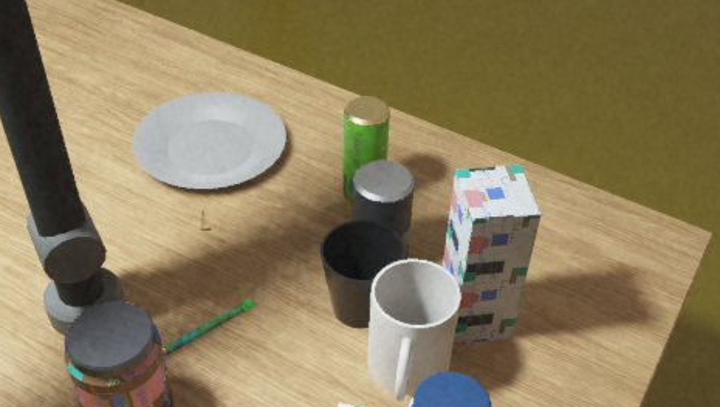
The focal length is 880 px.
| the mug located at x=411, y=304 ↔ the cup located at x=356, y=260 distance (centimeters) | 8.7 |
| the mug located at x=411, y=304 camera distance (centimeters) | 91.3 |
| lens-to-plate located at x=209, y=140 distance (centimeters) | 115.7 |
